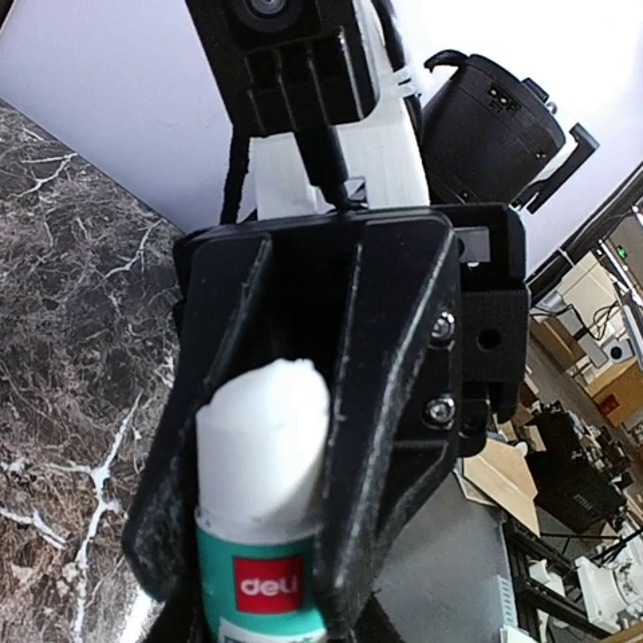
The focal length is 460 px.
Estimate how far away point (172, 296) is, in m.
0.545
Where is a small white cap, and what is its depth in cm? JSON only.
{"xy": [264, 422], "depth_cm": 5.8}
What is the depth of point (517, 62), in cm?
51.6
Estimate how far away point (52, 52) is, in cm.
63.2
